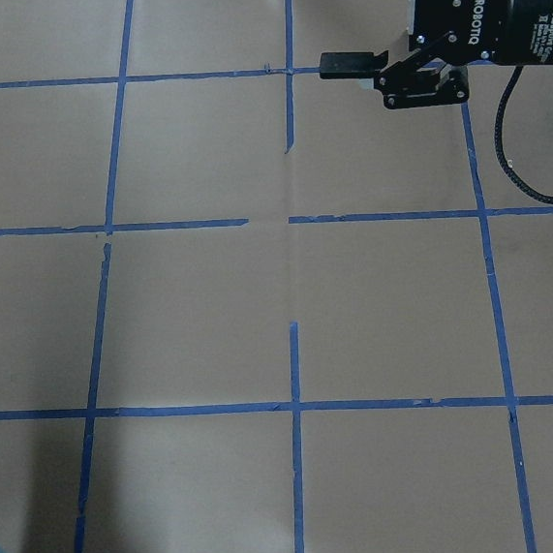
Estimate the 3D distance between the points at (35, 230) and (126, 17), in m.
0.365
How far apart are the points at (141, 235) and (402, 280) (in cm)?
34.0
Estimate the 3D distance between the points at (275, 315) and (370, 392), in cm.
14.6
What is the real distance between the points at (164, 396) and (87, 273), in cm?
19.2
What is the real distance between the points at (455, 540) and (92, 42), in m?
0.836
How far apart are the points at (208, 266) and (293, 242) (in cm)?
11.3
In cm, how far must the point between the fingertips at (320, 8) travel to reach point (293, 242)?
45.0
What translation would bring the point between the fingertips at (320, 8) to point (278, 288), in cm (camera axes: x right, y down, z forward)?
-2.7, 21.9, 39.8
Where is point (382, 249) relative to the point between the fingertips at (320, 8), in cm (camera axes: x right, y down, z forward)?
10.5, 17.1, 41.2
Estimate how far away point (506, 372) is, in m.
0.791
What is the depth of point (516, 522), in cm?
72.1
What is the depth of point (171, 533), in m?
0.739
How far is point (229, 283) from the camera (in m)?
0.855
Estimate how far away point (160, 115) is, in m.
0.962
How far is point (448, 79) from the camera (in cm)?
47.3
